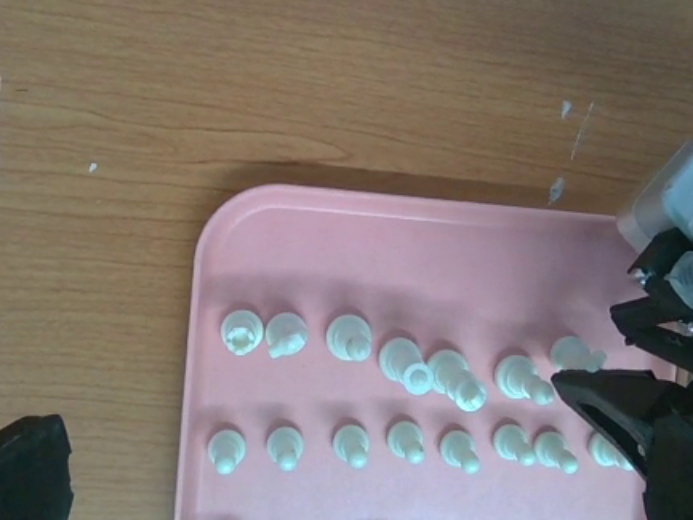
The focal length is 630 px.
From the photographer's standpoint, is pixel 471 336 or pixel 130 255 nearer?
pixel 130 255

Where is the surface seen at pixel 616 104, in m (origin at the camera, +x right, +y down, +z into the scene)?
(0.129, -0.074, 0.291)

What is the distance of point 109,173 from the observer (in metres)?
0.262

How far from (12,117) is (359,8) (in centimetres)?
15.4

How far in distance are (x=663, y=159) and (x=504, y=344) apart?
119 millimetres

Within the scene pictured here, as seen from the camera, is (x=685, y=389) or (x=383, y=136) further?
(x=383, y=136)

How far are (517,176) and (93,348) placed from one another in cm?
20.2

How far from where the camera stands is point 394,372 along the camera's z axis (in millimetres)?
272

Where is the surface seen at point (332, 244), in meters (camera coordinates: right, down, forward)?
(-0.006, -0.007, 0.274)

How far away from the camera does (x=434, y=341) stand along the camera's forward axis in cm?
28.4

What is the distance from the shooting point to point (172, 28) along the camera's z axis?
10.30 inches

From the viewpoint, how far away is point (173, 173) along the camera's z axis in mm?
266

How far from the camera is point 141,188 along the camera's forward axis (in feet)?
0.867

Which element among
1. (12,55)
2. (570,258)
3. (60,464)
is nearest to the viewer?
(60,464)

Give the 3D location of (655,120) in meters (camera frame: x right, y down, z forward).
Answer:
(0.149, -0.067, 0.295)

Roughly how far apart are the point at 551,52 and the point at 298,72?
118 mm

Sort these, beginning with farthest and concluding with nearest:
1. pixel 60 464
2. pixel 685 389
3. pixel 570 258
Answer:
pixel 570 258, pixel 685 389, pixel 60 464

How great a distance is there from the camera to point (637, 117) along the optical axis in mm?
293

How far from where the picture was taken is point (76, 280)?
0.263 metres

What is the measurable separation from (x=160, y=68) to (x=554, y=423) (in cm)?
23.9

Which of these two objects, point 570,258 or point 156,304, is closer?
point 156,304

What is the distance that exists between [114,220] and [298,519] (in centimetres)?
15.2

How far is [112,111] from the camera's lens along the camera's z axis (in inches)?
10.26
